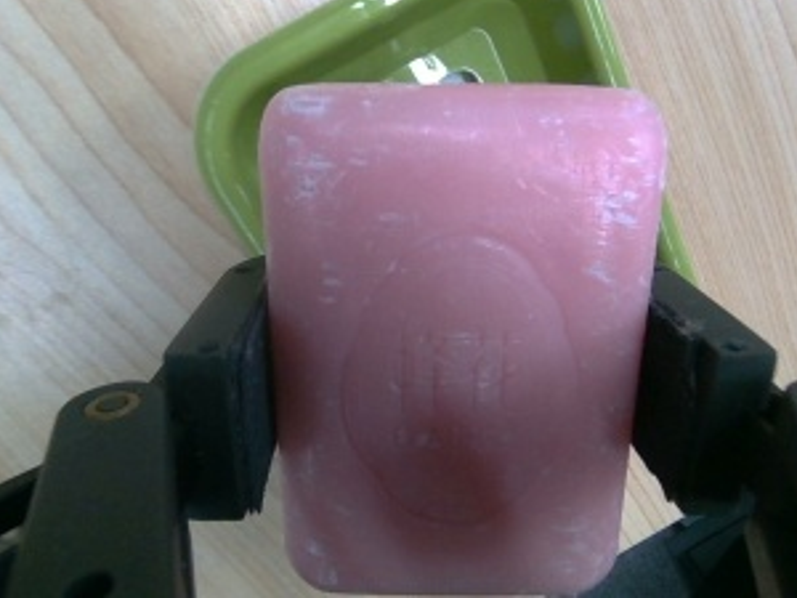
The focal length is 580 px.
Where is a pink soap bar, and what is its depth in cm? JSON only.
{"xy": [460, 198], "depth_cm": 7.3}
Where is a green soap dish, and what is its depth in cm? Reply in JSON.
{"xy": [471, 19], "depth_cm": 14.4}
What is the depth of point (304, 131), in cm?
7.2
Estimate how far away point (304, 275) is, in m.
0.08
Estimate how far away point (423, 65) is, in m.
0.15
